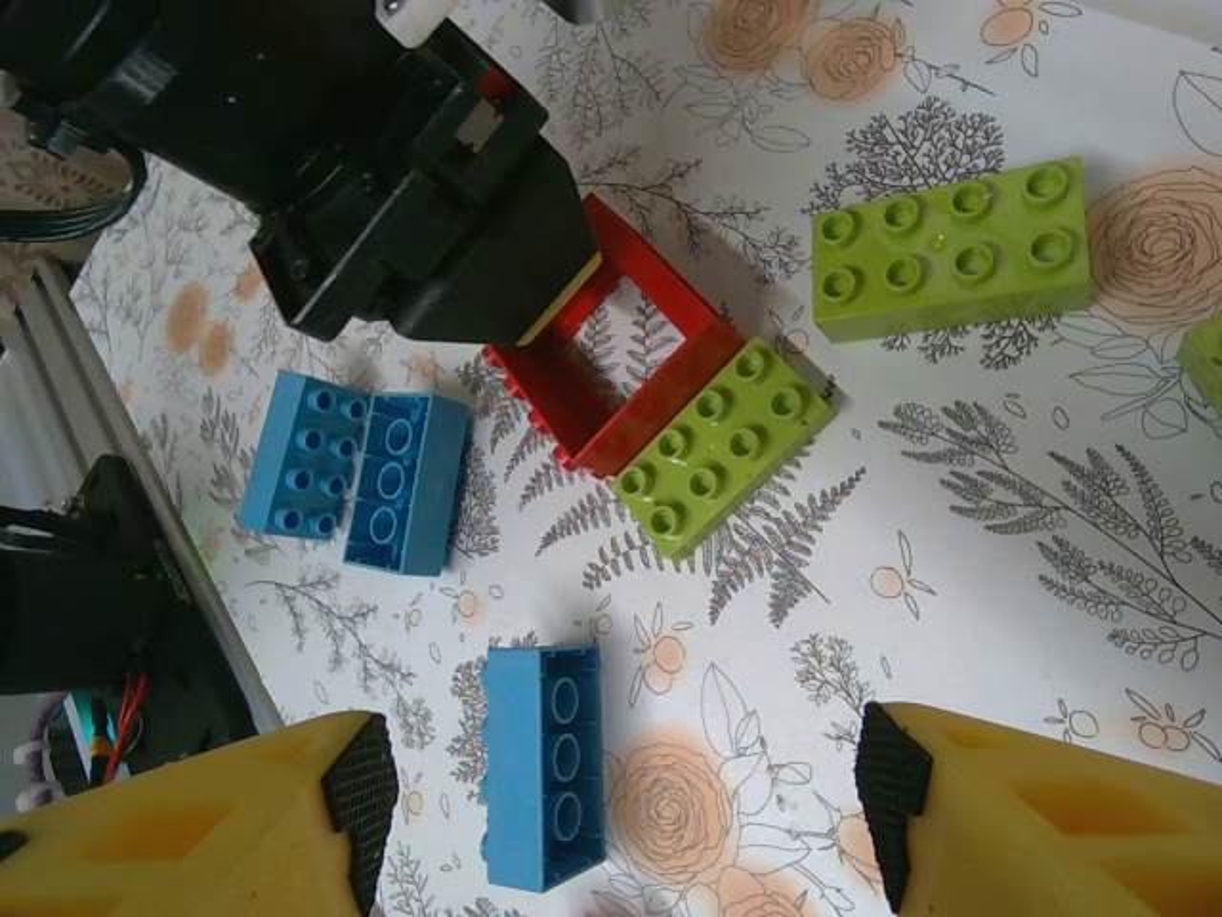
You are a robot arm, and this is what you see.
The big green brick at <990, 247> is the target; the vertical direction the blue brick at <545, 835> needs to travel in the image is up.
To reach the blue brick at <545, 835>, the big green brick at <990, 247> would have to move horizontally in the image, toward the left.
